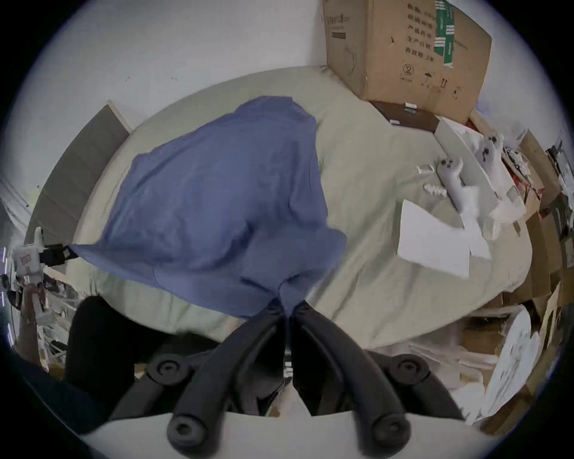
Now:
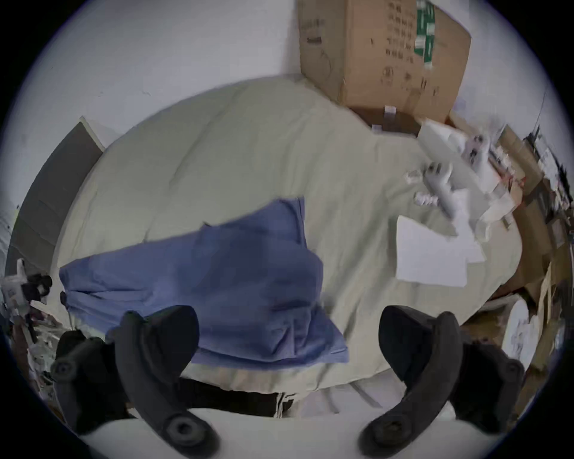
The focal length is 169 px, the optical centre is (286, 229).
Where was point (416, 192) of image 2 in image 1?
[426, 183]
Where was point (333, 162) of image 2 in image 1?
[349, 149]
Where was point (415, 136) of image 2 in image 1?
[432, 133]
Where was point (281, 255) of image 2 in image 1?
[295, 222]
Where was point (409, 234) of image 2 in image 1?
[413, 217]
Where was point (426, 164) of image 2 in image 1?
[439, 159]
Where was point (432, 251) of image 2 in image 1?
[435, 236]
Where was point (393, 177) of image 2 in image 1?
[405, 167]
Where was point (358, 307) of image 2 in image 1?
[360, 275]
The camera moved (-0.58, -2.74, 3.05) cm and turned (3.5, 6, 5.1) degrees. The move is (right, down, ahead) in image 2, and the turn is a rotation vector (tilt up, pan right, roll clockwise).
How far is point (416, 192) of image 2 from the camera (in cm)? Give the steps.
In image 1: (426, 183)
Lens distortion: too large to triangulate
Estimated depth: about 24.7 cm
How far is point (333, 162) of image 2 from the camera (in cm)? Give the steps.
In image 1: (349, 149)
Lens distortion: too large to triangulate
Estimated depth: about 28.4 cm
